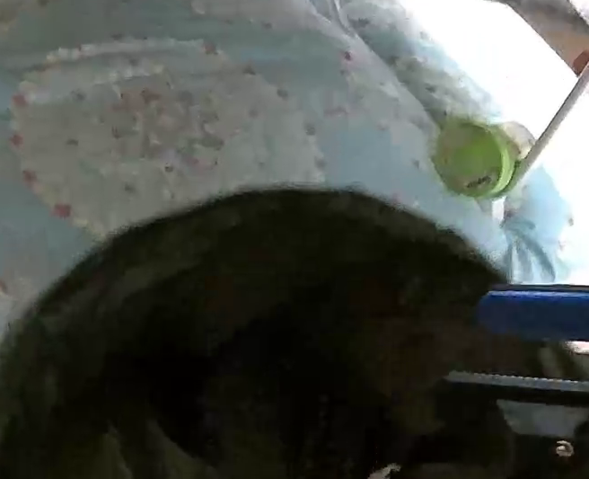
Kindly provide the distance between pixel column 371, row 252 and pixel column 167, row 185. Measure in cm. around 20.9 cm
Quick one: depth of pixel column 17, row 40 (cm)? around 41.4 cm
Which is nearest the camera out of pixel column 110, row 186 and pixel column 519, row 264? pixel column 110, row 186
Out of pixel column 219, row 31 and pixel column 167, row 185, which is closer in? pixel column 167, row 185
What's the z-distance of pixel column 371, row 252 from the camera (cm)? around 19.0 cm
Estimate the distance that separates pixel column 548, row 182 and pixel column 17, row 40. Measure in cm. around 53.0 cm
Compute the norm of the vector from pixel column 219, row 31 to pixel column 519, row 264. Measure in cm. around 34.1 cm
